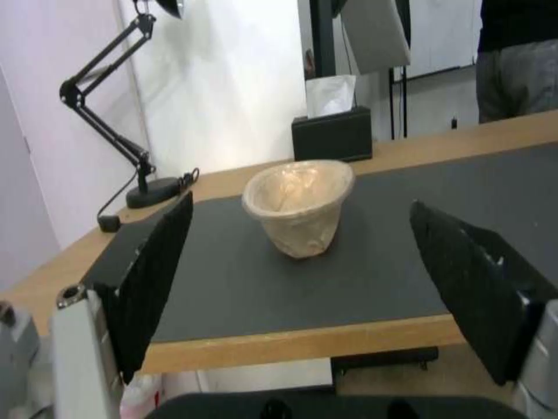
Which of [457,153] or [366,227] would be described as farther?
[457,153]

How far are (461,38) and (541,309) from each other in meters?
3.197

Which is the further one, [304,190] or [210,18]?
[210,18]

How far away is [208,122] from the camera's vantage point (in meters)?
0.891

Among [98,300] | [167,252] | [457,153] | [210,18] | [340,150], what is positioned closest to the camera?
[98,300]

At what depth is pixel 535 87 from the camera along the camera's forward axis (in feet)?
3.073

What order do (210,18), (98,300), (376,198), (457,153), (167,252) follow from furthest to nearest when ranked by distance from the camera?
1. (210,18)
2. (457,153)
3. (376,198)
4. (167,252)
5. (98,300)

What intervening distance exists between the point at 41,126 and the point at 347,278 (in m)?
1.060

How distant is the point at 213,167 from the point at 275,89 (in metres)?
0.273

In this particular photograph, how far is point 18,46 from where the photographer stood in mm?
854

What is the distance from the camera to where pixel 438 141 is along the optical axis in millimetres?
714

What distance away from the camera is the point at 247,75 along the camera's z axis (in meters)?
0.850

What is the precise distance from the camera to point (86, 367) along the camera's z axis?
0.198ft

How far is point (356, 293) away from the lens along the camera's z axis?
0.308 meters

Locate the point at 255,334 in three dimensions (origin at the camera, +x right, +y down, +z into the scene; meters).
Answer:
(-0.024, 0.095, 0.290)

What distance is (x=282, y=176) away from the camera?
470 mm

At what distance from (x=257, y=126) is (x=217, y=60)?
0.187 metres

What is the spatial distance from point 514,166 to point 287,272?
0.448 m

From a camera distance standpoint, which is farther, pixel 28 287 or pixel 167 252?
pixel 28 287

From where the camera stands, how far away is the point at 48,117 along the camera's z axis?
2.944 ft

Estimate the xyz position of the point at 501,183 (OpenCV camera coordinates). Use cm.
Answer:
(36.0, -3.3, 45.2)

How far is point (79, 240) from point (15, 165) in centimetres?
52.1

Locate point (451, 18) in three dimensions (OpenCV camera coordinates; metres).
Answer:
(1.571, -1.304, 2.534)
